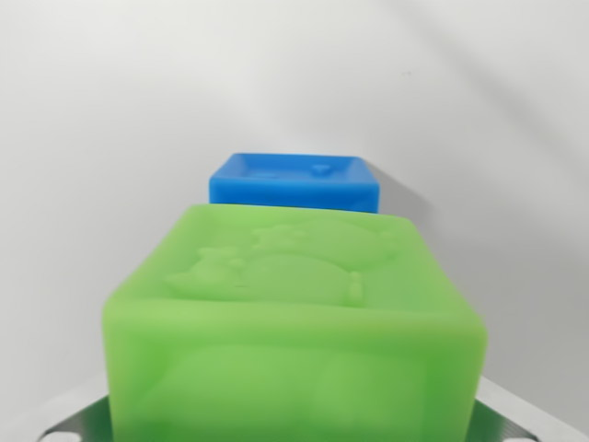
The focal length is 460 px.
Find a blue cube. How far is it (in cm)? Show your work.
Position in the image: (316, 181)
Edge pixels: (212, 175), (378, 185)
Span in pixels = sqrt((378 - 212)^2 + (185 - 175)^2) = 166 px
True span ≈ 5.3 cm
Depth = focal length * true span / span in pixels = 460 * 5.3 / 166 = 14.7 cm
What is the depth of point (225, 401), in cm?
7.8
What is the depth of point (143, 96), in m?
0.188
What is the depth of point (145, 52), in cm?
18.4
